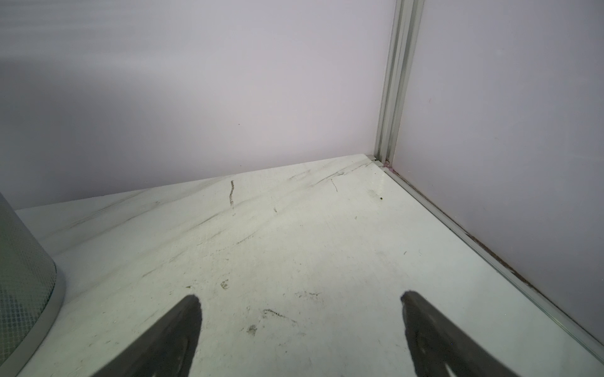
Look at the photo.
The range from the camera to the point at <487, 283> is 213 millimeters.
Along the depth axis, the point at <85, 184> lies beyond the point at <291, 212> by 60 millimeters.
The point at <246, 348> has a depth from the camera of 176 millimeters.
Measured from the camera, the point at <321, 325> is 188 millimeters away.
The depth of the point at <78, 37> is 284 millimeters.
